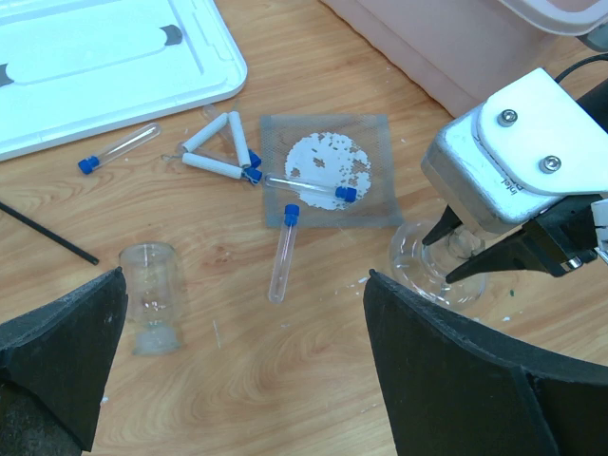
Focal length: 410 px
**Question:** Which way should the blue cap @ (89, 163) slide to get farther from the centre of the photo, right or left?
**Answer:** left

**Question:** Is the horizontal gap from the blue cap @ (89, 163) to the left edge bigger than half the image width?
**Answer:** no

